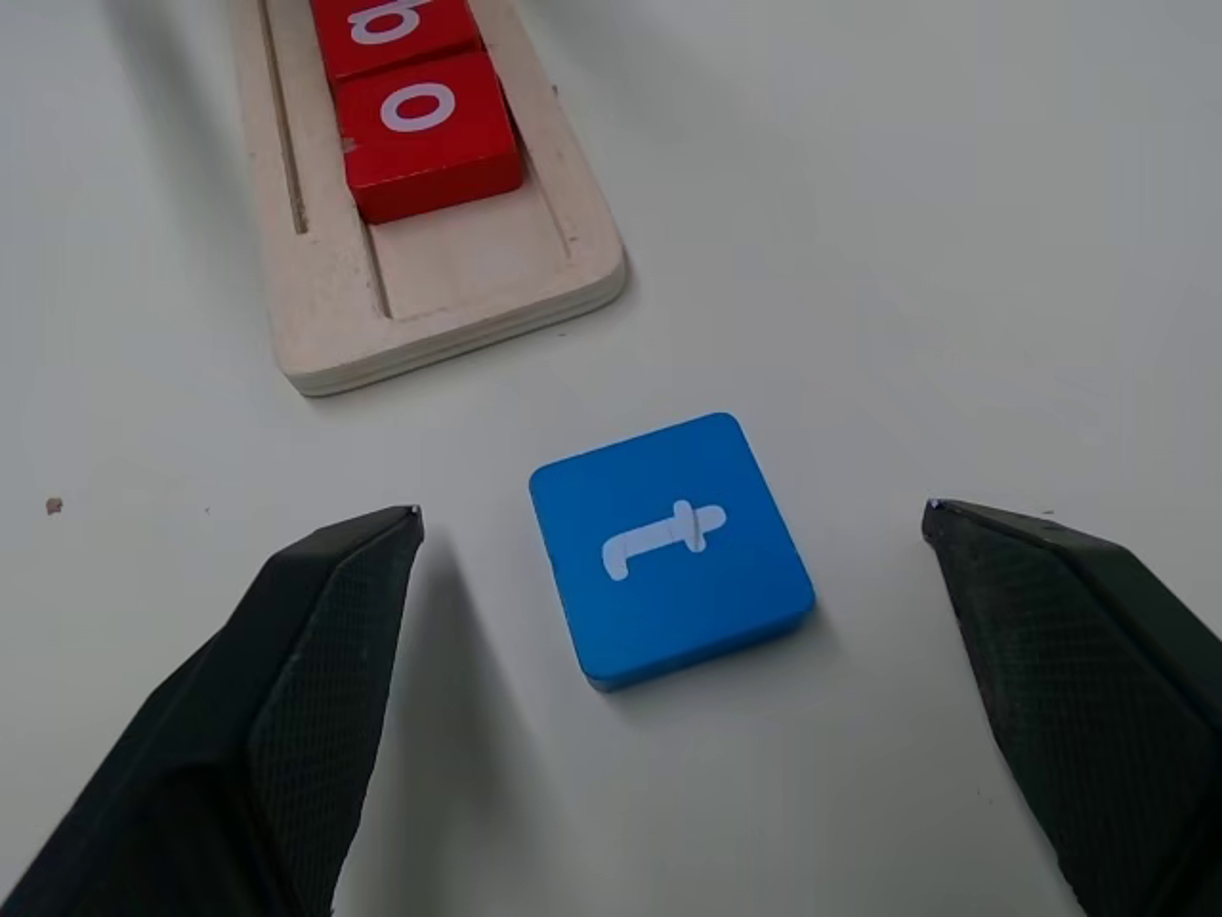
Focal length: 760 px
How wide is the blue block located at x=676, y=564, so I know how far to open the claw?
Around 3.1 cm, I'd say.
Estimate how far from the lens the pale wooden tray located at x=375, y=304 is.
13.1 cm, roughly.
